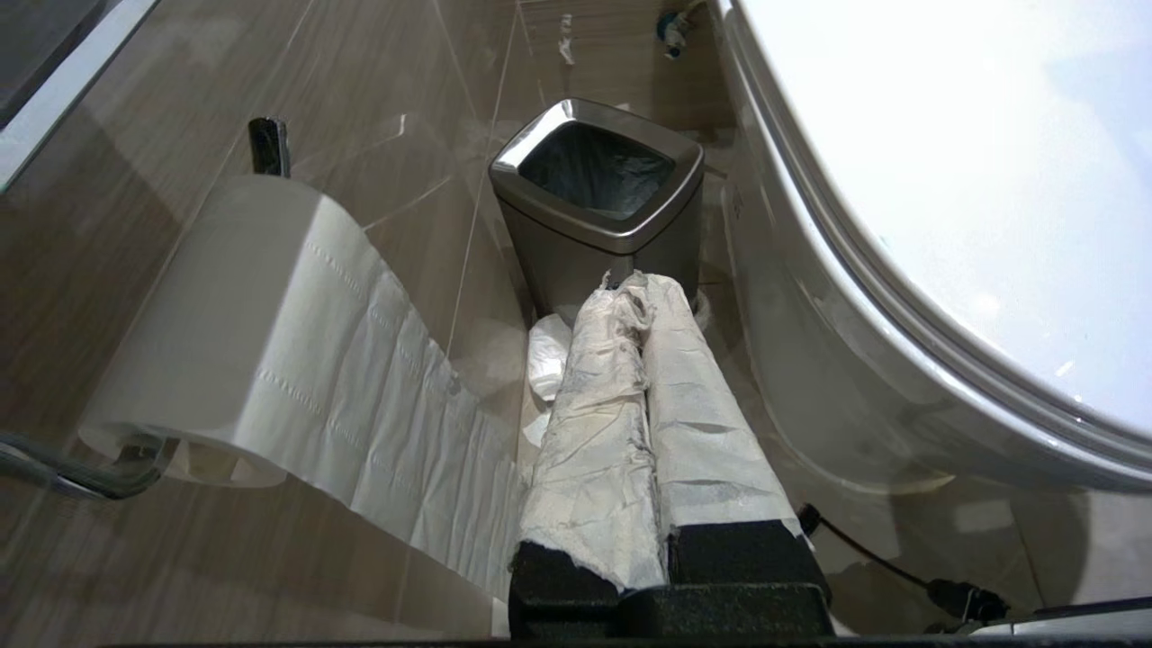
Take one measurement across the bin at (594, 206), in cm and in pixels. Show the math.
Actual size ≈ 23.8 cm
Edge pixels: (505, 222), (701, 188)
Apparent size = √((701 - 505)² + (222 - 188)²) = 199 px
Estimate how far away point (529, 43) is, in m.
1.005
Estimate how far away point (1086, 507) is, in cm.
64.0
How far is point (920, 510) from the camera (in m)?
0.665
